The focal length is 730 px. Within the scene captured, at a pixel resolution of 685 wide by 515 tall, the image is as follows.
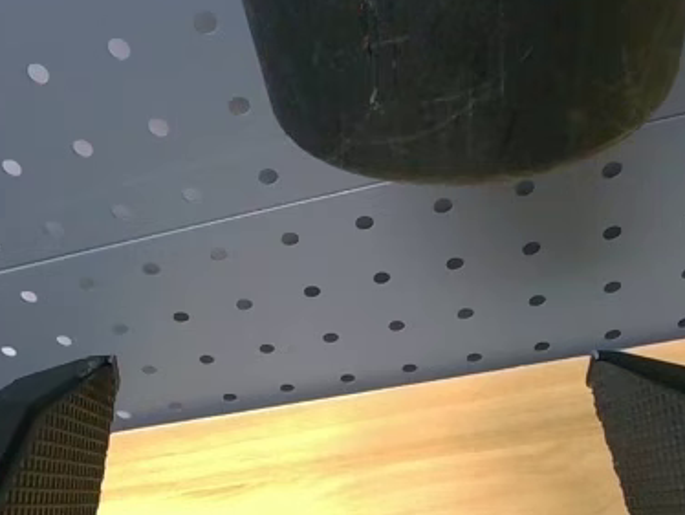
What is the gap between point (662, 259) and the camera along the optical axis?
0.761 feet

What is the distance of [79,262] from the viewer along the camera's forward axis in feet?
0.794

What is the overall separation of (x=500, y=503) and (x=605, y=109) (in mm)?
168

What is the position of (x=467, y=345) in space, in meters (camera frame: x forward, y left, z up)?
(0.264, -0.045, -0.032)

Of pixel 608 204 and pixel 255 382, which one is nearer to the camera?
pixel 608 204

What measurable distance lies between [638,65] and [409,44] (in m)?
0.029

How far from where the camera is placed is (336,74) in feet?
0.319

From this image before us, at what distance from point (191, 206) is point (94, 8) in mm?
66

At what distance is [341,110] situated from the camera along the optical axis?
101 mm

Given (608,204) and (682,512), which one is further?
(608,204)

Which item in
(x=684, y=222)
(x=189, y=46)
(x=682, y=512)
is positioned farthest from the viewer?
(x=684, y=222)

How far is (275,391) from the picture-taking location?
0.288m

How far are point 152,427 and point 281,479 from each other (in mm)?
66

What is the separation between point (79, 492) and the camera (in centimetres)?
8.3

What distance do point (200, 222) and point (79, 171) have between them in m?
0.040

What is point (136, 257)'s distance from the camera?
0.788 feet

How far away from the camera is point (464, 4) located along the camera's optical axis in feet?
0.283

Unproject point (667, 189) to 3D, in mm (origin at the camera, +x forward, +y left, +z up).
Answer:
(214, -93, 19)

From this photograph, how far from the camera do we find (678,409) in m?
0.084

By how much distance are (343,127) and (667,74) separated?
0.044 m

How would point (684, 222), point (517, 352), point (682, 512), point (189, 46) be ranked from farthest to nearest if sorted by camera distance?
point (517, 352) > point (684, 222) > point (189, 46) > point (682, 512)

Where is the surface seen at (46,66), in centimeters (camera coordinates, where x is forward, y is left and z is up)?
(19.4, 8.0, 5.2)

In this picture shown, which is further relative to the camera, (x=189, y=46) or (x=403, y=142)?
(x=189, y=46)
